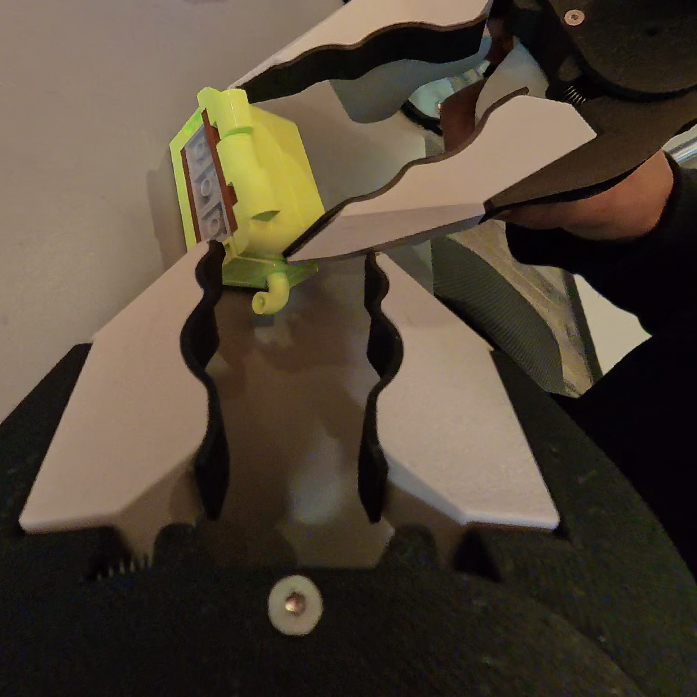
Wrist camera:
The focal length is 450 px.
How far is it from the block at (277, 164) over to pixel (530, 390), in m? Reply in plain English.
0.115 metres
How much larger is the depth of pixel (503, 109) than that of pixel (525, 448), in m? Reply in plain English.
The gap is 0.064 metres.
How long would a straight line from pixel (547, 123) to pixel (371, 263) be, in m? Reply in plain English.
Around 0.074 metres.
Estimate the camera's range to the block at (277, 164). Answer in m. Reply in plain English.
Roughly 0.154 metres from the viewpoint.
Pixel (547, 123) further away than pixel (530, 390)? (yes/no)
yes
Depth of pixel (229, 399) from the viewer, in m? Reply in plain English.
Close to 0.157 metres.
